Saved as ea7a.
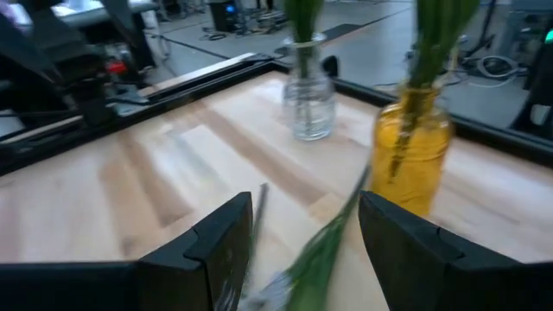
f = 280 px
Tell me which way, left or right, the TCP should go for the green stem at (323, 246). right
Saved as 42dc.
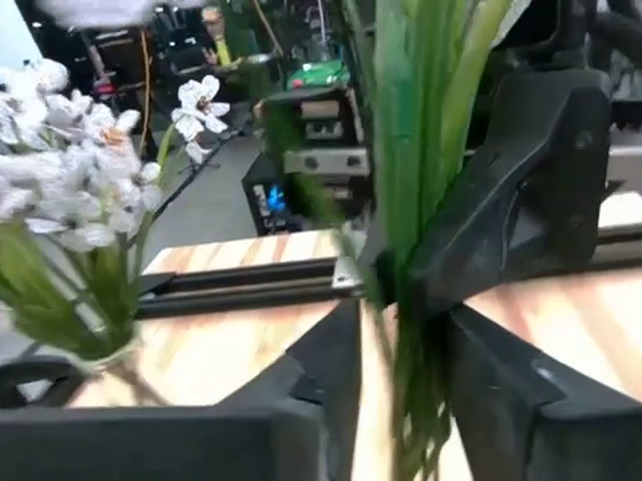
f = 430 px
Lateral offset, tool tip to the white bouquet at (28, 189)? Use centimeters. 15.4 cm to the left
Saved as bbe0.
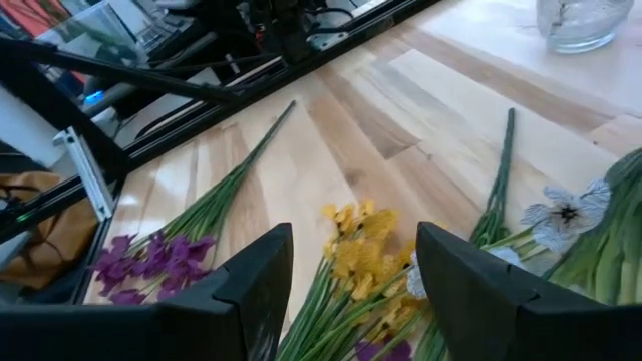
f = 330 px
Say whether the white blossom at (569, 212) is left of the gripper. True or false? false
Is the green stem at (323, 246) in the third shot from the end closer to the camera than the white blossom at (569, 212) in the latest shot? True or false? false
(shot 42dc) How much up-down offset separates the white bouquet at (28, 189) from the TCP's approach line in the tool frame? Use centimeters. 1.5 cm up
